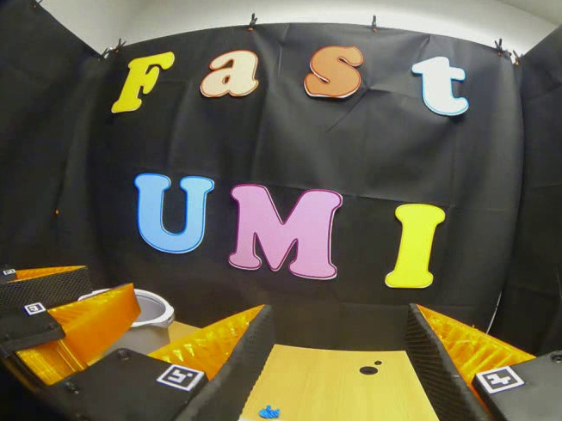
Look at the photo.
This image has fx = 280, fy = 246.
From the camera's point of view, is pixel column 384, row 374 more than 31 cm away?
yes
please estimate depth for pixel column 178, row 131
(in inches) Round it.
In this image, the depth of pixel column 178, row 131 is roughly 44 in.
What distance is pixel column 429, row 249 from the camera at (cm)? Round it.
From the lens, pixel column 429, row 249 is about 91 cm away.
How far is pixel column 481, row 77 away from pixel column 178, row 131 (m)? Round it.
Going straight from pixel column 481, row 77 to pixel column 178, row 131 covers 1.45 m.
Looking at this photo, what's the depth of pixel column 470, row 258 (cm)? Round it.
Seen from the camera, pixel column 470, row 258 lies at a depth of 87 cm.
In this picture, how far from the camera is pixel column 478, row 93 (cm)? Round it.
Relative to the camera, pixel column 478, row 93 sits at a depth of 92 cm.
